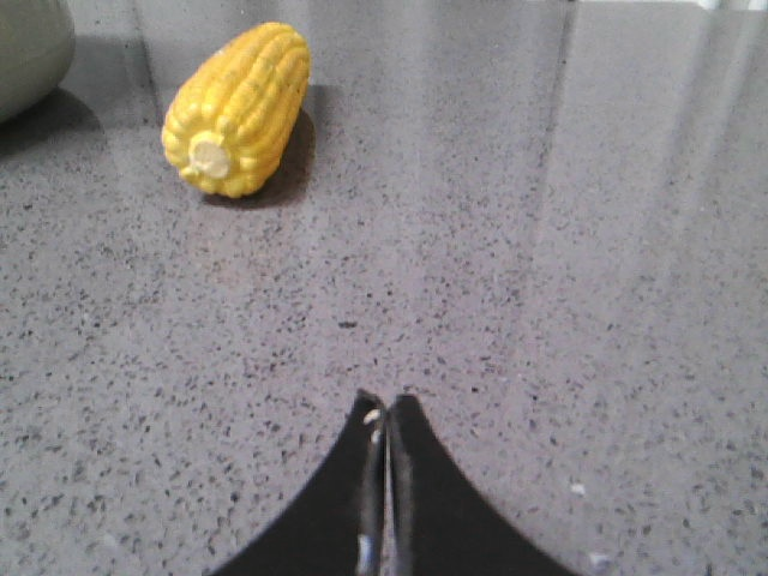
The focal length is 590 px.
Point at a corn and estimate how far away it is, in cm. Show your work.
Pixel: (231, 119)
Endpoints: (185, 83), (292, 126)
Apparent size = sqrt((292 - 185)^2 + (126 - 83)^2) = 115 px
True size: about 5.1 cm
Distance = focal length * true size / apparent size = 590 * 5.1 / 115 = 26.2 cm
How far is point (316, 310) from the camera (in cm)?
21.0
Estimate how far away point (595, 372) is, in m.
0.19
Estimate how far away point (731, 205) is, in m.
0.27
